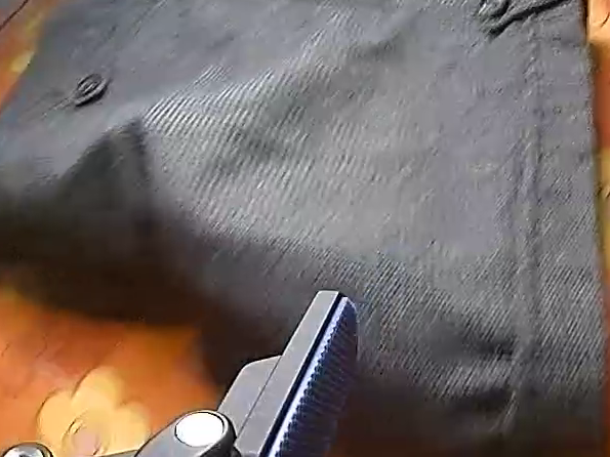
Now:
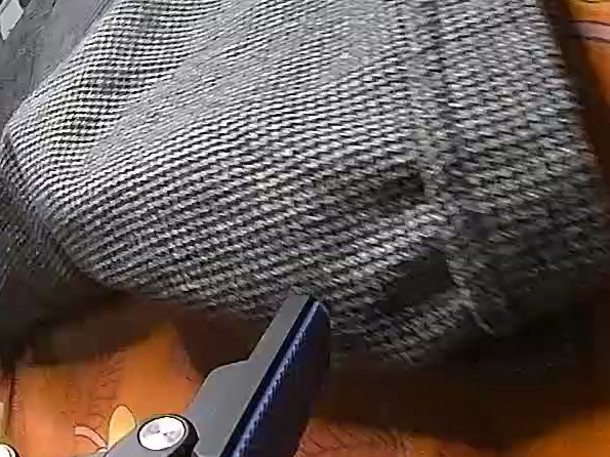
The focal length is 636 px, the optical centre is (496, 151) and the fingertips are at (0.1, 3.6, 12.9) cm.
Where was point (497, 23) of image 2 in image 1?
[574, 273]
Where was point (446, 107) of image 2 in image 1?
[534, 316]
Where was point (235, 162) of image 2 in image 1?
[377, 277]
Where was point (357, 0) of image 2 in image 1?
[477, 198]
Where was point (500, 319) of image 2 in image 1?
[517, 441]
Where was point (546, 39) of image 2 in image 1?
[603, 297]
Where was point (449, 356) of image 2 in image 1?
[467, 451]
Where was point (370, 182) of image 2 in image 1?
[478, 333]
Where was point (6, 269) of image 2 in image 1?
[52, 213]
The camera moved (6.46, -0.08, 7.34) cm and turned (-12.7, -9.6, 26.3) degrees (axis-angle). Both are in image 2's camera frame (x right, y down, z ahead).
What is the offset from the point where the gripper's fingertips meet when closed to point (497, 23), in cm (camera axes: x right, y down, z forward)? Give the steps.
Match in image 1: (574, 273)
Lens distortion: small
With the camera's turn undone = (574, 273) rotated by (12.7, 9.6, -26.3) degrees = (696, 64)
Disparity in x = 696 - 497 = 199 px
Pixels from centre = 696 - 496 = 200 px
Depth = (focal length * move right - pixels from centre * move ahead) / disparity = (636 * 6.46 - 200 * 7.34) / 199 = (4108.56 - 1468) / 199 = 2640.56 / 199 = 13.3 cm
Right of the camera = (x - centre x) * depth / focal length = (497 - 496) * 13.3 / 636 = 0.0 cm
Down from the camera = (y - centre y) * depth / focal length = (23 - 151) * 13.3 / 636 = -2.7 cm
Offset = (right, down, depth) - fingertips = (0.0, -2.7, 13.3) - (0.1, 3.6, 12.9) = (-0.1, -6.3, 0.4) cm
If I closed now, would that point be between the fingertips? no
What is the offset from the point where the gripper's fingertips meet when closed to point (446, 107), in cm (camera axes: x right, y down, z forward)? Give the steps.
Match in image 1: (534, 316)
Lens distortion: small
With the camera's turn undone = (534, 316) rotated by (12.7, 9.6, -26.3) degrees = (676, 121)
Disparity in x = 676 - 446 = 230 px
Pixels from centre = 676 - 496 = 180 px
Depth = (focal length * move right - pixels from centre * move ahead) / disparity = (636 * 6.46 - 180 * 7.34) / 230 = (4108.56 - 1321.2) / 230 = 2787.36 / 230 = 12.1 cm
Right of the camera = (x - centre x) * depth / focal length = (446 - 496) * 12.1 / 636 = -1.0 cm
Down from the camera = (y - centre y) * depth / focal length = (107 - 151) * 12.1 / 636 = -0.8 cm
Offset = (right, down, depth) - fingertips = (-1.0, -0.8, 12.1) - (0.1, 3.6, 12.9) = (-1.1, -4.4, -0.8) cm
If I closed now, would that point be between the fingertips? no
